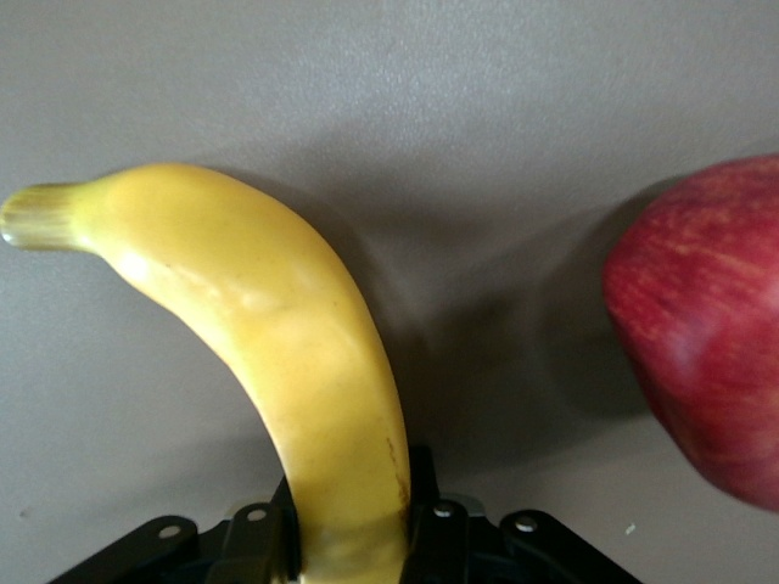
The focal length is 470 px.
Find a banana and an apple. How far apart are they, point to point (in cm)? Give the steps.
Banana: at (209, 246), depth ≈ 10.9 cm
Apple: at (690, 274), depth ≈ 8.4 cm
Difference across the image ≈ 9.6 cm
Depth difference = 10.9 - 8.4 = 2.5 cm
Straight-line distance = √(difference across the image² + depth difference²) = √(9.6² + 2.5²) = 9.9 cm
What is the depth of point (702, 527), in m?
0.153
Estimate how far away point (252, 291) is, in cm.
10.8
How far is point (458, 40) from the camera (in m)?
0.116
